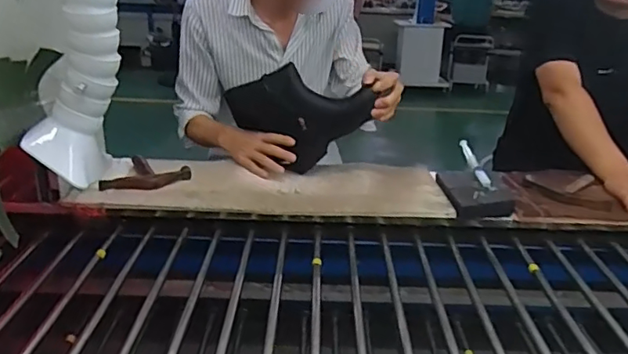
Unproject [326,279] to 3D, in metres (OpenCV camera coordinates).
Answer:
(0.022, 0.178, 0.971)

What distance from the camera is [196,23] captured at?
1321mm

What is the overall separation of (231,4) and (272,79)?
10.76 inches

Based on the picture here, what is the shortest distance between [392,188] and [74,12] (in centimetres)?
66.8

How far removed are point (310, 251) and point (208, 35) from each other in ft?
2.006

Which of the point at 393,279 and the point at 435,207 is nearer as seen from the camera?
the point at 393,279

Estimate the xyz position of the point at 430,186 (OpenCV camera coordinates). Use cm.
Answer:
(25.2, 1.9, 121.4)

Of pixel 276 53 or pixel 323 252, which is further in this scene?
pixel 276 53

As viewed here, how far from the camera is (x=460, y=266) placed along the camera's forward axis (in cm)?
99.6

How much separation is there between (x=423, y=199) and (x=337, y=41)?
533 mm

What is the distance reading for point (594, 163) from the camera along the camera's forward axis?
1.239 metres

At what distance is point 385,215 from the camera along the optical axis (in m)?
1.099

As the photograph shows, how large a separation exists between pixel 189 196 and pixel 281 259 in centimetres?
24.3

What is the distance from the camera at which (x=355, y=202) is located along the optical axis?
1.109m

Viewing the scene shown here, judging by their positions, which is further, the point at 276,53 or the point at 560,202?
the point at 276,53

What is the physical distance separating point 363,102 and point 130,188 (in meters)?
0.493

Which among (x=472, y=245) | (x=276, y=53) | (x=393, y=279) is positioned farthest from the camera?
(x=276, y=53)

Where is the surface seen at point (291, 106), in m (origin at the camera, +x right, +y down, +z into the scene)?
(-0.046, -0.147, 1.162)

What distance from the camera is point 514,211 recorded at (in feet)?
3.570

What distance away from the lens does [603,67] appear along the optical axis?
1.491 metres

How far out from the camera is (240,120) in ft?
4.227

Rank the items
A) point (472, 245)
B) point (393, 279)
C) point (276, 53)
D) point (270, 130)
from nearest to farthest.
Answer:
1. point (393, 279)
2. point (472, 245)
3. point (270, 130)
4. point (276, 53)

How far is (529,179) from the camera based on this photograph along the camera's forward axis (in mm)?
1196
